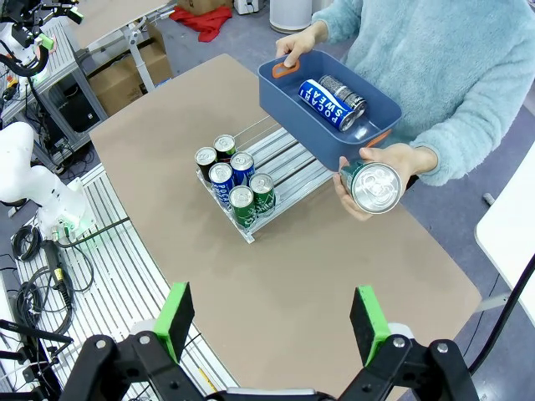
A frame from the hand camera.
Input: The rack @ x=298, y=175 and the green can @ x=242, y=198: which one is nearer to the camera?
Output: green can
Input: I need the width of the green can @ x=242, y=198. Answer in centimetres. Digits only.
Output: 4.7
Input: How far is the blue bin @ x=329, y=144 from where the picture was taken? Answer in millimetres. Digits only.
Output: 551
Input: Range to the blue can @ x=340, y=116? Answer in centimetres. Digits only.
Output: 59.3
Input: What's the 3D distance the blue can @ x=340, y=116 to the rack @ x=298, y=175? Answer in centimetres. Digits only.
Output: 23.6
